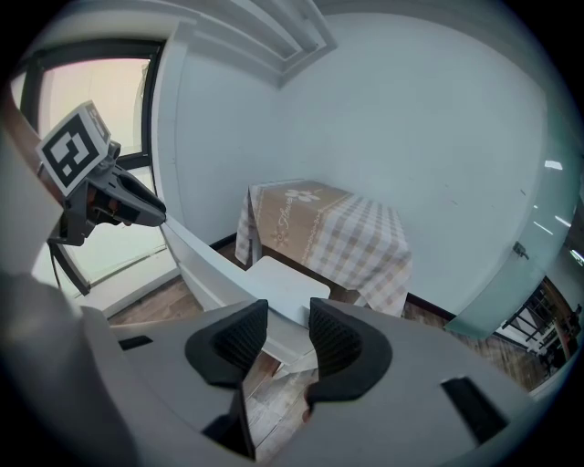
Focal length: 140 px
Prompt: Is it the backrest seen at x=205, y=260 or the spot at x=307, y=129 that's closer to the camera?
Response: backrest seen at x=205, y=260

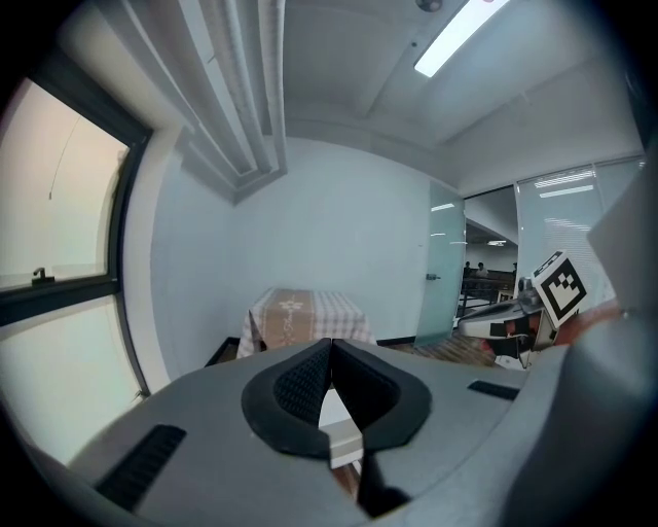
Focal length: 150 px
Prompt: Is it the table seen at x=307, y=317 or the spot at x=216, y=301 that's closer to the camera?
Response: table seen at x=307, y=317

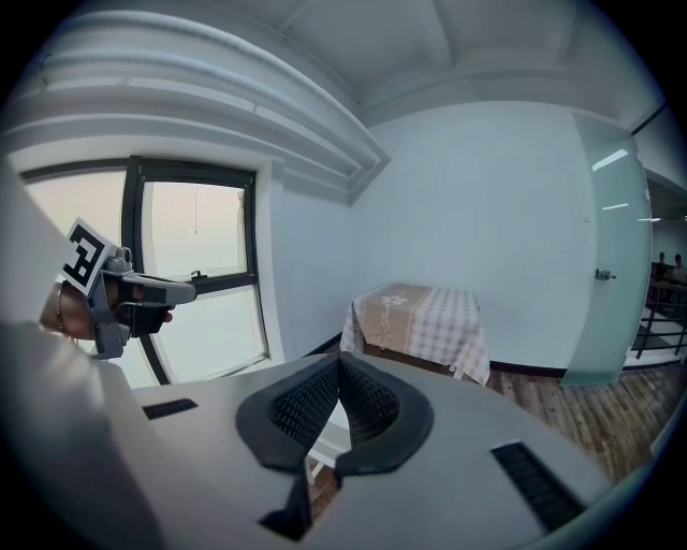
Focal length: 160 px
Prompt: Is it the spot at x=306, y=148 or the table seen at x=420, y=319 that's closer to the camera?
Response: table seen at x=420, y=319

